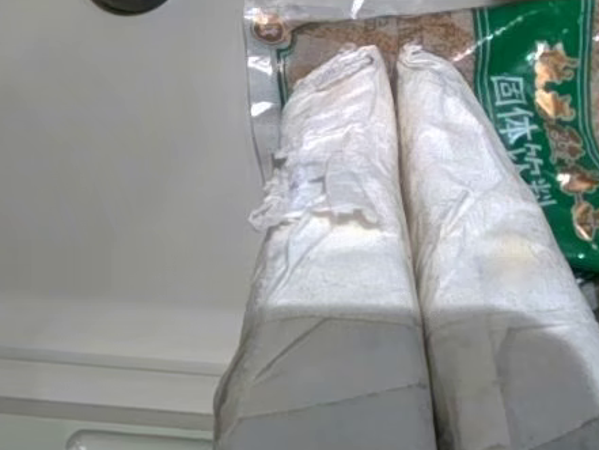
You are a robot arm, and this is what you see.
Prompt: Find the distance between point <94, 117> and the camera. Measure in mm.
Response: Around 520 millimetres.

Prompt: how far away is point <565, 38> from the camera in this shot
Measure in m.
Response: Around 0.466 metres.

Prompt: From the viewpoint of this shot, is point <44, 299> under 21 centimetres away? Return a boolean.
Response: False

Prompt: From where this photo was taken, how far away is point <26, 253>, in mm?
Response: Around 511 millimetres.

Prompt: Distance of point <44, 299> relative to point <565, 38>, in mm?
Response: Around 328 millimetres.

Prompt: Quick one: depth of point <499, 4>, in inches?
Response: Around 18.5 inches.

